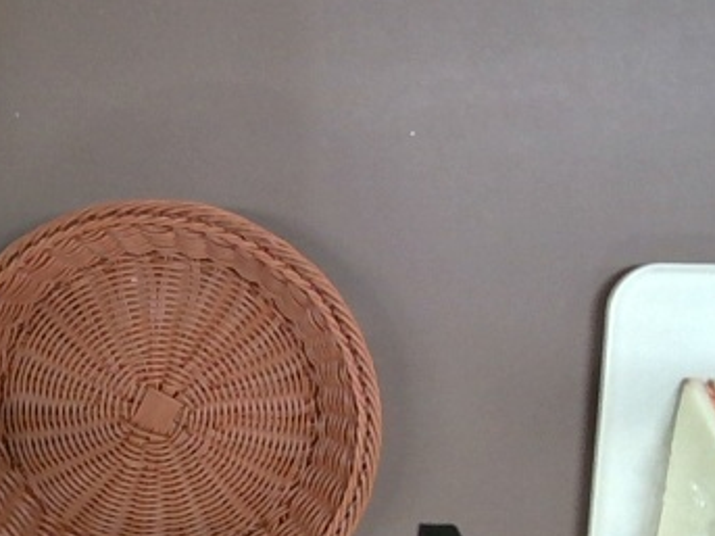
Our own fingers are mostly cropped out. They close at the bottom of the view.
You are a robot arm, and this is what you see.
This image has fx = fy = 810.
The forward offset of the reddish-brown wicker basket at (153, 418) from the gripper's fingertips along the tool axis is 0.380 m.
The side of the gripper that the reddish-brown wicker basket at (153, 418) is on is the left.
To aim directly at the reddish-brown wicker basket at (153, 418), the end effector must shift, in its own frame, down.
